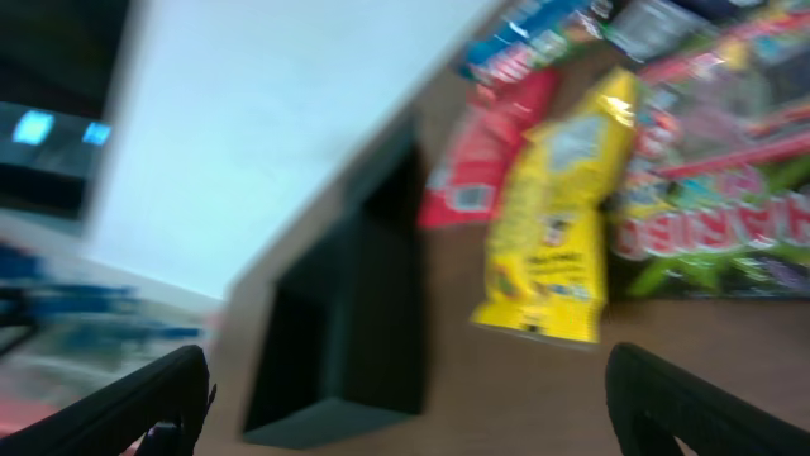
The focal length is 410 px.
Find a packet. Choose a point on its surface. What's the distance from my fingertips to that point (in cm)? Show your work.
Where the fingertips would meet: pixel (400, 377), depth ≈ 9.5 cm
Packet: pixel (710, 217), depth ≈ 20.8 cm
Ahead = object depth - fingertip depth = 20.8 - 9.5 = 11.3 cm
Right of the fingertips ≈ 15.8 cm
Down from the fingertips ≈ -3.9 cm
Straight-line distance = √(ahead² + right² + down²) = √(11.3² + 15.8² + (-3.9)²) = 19.8 cm
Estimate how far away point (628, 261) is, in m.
0.238
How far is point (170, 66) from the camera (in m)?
0.641
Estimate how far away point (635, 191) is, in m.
0.239
